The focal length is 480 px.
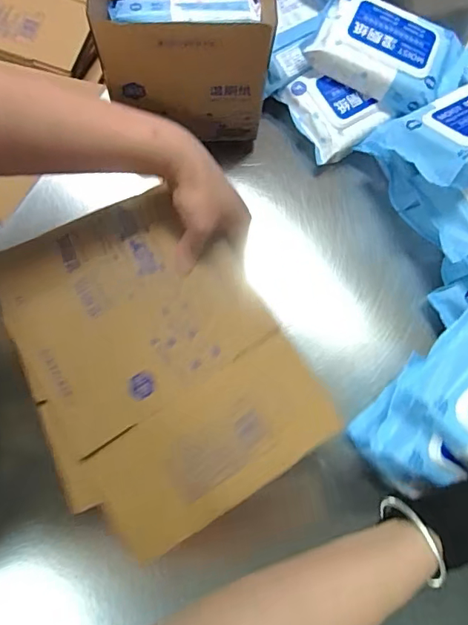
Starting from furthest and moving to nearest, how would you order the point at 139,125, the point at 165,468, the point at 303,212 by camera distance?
the point at 303,212, the point at 165,468, the point at 139,125

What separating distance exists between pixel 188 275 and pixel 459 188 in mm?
291

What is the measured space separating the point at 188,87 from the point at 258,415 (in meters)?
0.317

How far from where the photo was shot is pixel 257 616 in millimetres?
322

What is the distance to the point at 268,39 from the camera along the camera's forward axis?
0.409 m

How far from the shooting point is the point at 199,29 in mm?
398

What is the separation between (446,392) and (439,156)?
22.9 centimetres

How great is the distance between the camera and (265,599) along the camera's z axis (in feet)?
1.088

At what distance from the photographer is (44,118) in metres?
0.346

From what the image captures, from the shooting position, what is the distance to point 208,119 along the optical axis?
0.507 metres

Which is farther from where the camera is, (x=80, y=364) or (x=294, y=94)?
(x=294, y=94)

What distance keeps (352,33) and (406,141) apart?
13.6 centimetres

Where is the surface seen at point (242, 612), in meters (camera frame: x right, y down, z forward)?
(0.006, 0.194, 0.325)

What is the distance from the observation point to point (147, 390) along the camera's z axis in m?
0.436

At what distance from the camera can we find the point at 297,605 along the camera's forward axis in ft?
1.074

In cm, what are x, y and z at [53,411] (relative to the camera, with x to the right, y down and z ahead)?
(-16.0, 8.8, 44.2)

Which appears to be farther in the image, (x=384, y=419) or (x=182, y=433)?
(x=384, y=419)

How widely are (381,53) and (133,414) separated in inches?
17.84

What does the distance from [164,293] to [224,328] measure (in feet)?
0.213

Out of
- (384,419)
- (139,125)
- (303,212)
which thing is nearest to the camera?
(139,125)

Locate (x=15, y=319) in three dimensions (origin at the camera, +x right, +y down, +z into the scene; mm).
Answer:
(-201, 6, 453)

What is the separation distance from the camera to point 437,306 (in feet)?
1.702
